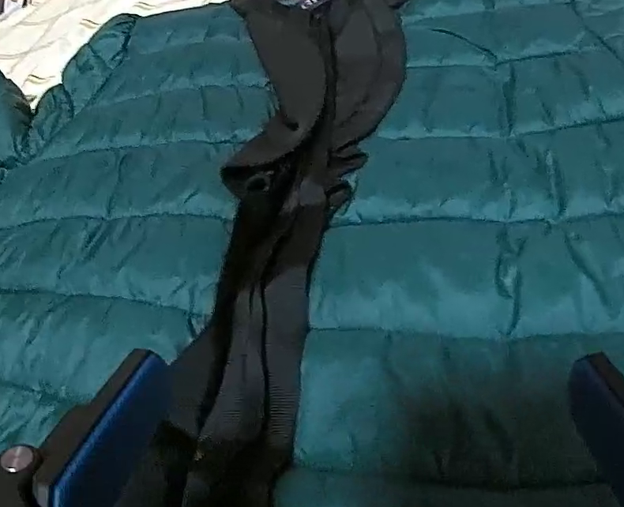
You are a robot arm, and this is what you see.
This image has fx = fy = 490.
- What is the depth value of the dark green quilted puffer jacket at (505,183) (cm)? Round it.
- 18 cm
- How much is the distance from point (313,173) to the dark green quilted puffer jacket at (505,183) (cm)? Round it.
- 8 cm
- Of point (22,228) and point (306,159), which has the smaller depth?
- point (306,159)
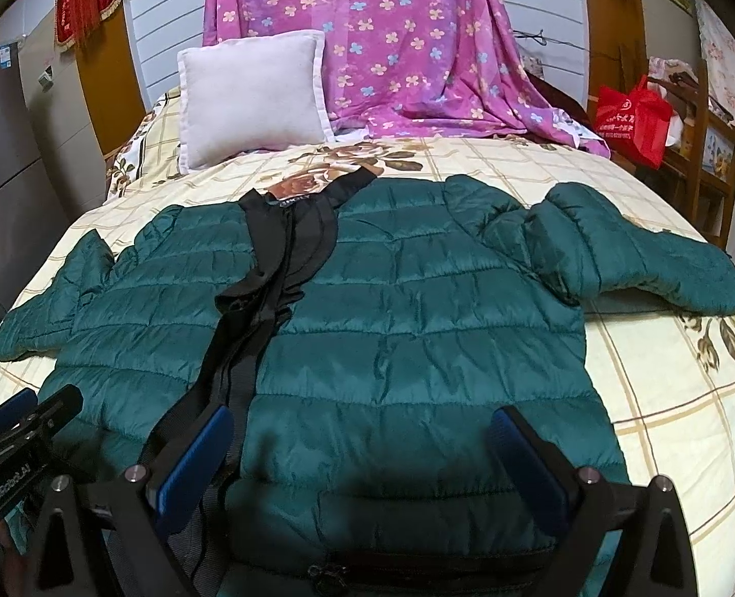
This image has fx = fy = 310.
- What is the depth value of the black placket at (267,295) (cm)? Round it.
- 21 cm
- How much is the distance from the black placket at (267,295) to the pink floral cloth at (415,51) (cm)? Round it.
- 91 cm
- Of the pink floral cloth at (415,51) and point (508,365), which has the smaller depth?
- point (508,365)
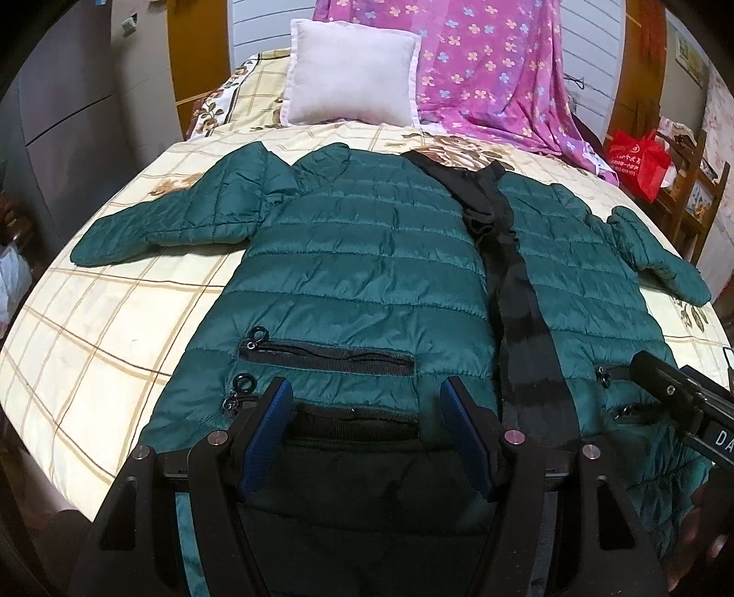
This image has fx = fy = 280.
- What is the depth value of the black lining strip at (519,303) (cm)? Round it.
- 19 cm
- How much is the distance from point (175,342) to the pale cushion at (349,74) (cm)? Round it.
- 80 cm
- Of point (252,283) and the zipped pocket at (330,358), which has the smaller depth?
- the zipped pocket at (330,358)
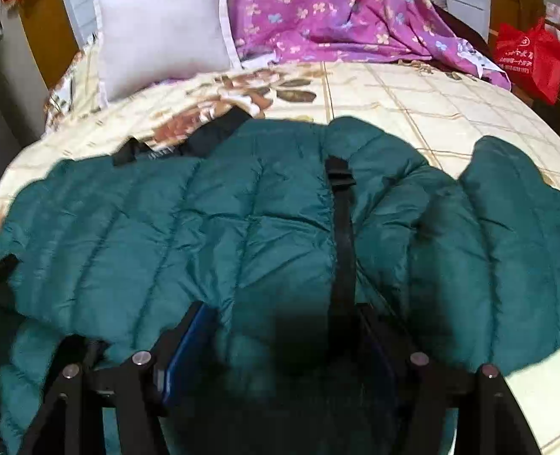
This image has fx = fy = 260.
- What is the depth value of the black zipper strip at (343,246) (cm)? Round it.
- 12 cm
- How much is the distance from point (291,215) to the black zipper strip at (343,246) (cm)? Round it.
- 3 cm
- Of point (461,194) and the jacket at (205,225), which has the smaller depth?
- point (461,194)
